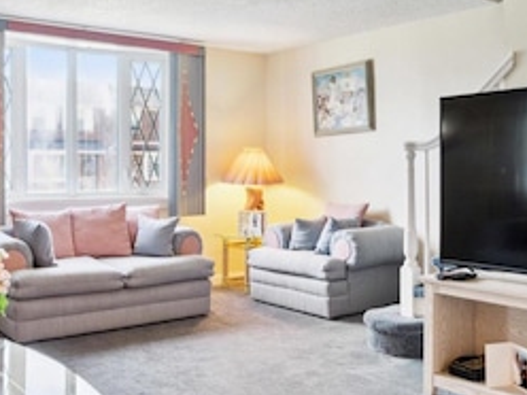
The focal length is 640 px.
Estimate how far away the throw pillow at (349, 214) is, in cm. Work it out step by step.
Edge pixels: (324, 215), (367, 213)
True size ≈ 35.7 cm
Size in the image = √((367 − 324)² + (215 − 213)²) = 43 px
Depth = focal length × true size / size in the image = 640 × 35.7 / 43 = 531.3 cm
